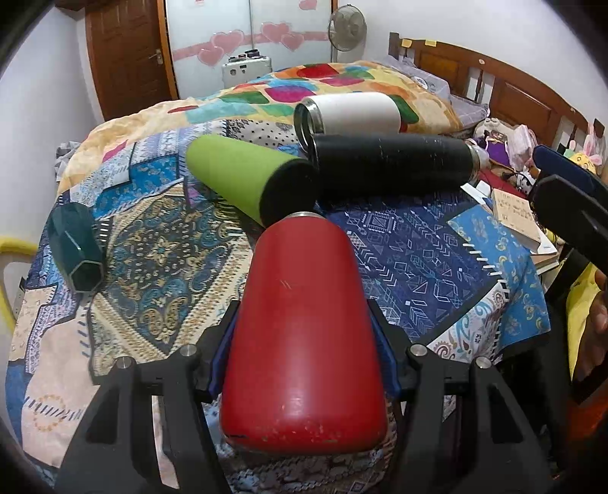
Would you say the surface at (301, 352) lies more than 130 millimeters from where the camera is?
no
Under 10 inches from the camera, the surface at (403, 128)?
no
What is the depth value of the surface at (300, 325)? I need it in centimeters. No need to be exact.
7
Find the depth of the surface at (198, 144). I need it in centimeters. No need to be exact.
23
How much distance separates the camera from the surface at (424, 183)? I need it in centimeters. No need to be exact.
22
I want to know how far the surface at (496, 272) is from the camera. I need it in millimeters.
161
